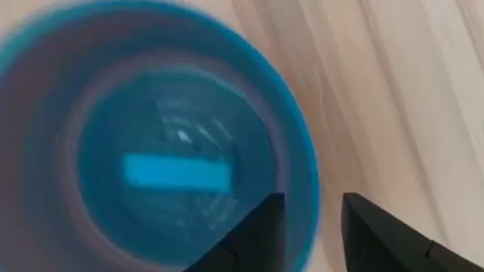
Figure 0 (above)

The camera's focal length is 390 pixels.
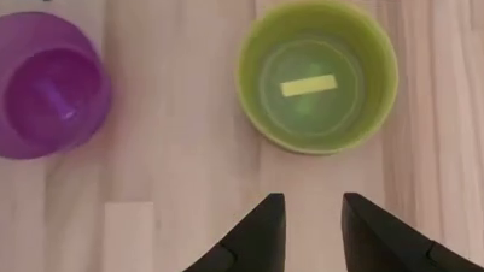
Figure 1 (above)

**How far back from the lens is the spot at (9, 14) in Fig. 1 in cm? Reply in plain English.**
The camera is 35.6 centimetres from the spot at (9, 14) in Fig. 1.

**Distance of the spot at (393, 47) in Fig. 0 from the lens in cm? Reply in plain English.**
Roughly 15.5 centimetres.

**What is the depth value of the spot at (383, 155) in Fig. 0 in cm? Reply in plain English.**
The spot at (383, 155) in Fig. 0 sits about 15.9 centimetres away.

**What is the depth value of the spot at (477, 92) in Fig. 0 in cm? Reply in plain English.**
15.1 centimetres or so.

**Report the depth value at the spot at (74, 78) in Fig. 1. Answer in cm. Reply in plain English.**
It's 35.0 centimetres away.

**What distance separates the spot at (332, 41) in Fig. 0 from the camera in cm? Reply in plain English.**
Approximately 15.8 centimetres.

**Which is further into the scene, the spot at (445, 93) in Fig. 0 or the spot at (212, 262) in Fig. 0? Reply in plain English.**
The spot at (445, 93) in Fig. 0 is the more distant one.

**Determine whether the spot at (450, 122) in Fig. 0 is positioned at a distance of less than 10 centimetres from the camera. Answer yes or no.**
no

